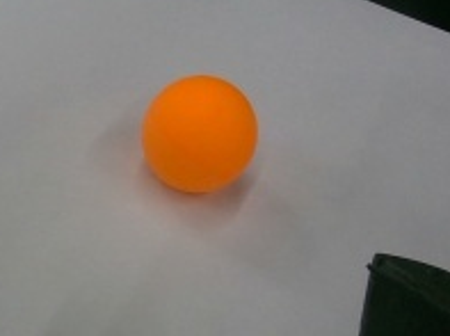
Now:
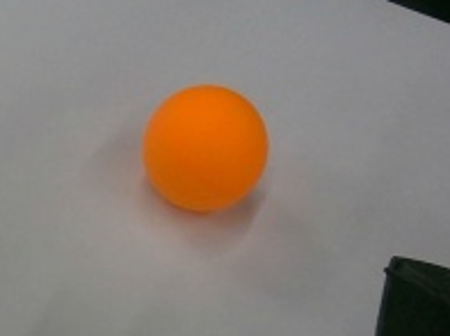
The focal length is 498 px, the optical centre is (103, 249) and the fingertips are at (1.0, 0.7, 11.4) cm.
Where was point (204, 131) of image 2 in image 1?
[198, 116]
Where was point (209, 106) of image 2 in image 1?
[203, 94]
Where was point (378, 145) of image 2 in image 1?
[362, 136]
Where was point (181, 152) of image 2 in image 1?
[177, 136]
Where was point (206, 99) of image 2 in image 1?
[201, 88]
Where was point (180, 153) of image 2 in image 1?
[176, 137]
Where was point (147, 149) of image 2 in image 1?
[145, 135]
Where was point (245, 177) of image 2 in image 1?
[236, 160]
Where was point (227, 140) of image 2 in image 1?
[219, 126]
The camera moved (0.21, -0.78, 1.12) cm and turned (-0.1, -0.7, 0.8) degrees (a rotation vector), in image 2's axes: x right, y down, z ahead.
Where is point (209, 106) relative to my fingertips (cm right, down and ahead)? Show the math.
Match in image 1: (203, 94)
Lens distortion: small
Without the rotation = (203, 94) rotated by (0.1, 0.7, -0.8) degrees = (207, 91)
Shift in y = 91 − 106 = -15 px
Pixels from centre = 91 − 249 = -158 px
Depth = (focal length × move down − pixels from centre × move ahead) ÷ shift = (498 × (-0.78) − (-158) × 1.12) ÷ (-15) = (-388.44 − (-176.96)) ÷ (-15) = -211.48 ÷ (-15) = 14.1 cm
Right of the camera = (x − centre x) × depth ÷ focal length = (209 − 103) × 14.1 ÷ 498 = 3.0 cm
Down from the camera = (y − centre y) × depth ÷ focal length = (106 − 249) × 14.1 ÷ 498 = -4.0 cm
Offset = (right, down, depth) − fingertips = (3.0, -4.0, 14.1) − (1.0, 0.7, 11.4) = (2.0, -4.7, 2.7) cm
Would the fingertips close on that exact spot? no
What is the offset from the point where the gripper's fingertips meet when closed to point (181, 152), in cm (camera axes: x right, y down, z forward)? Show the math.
Match in image 1: (177, 136)
Lens distortion: small
Without the rotation = (177, 136) rotated by (0.1, 0.7, -0.8) degrees = (182, 134)
Shift in y = 134 − 152 = -18 px
Pixels from centre = 134 − 249 = -115 px
Depth = (focal length × move down − pixels from centre × move ahead) ÷ shift = (498 × (-0.78) − (-115) × 1.12) ÷ (-18) = (-388.44 − (-128.8)) ÷ (-18) = -259.64 ÷ (-18) = 14.4 cm
Right of the camera = (x − centre x) × depth ÷ focal length = (181 − 103) × 14.4 ÷ 498 = 2.3 cm
Down from the camera = (y − centre y) × depth ÷ focal length = (152 − 249) × 14.4 ÷ 498 = -2.8 cm
Offset = (right, down, depth) − fingertips = (2.3, -2.8, 14.4) − (1.0, 0.7, 11.4) = (1.3, -3.5, 3.0) cm
Would the fingertips close on that exact spot? no
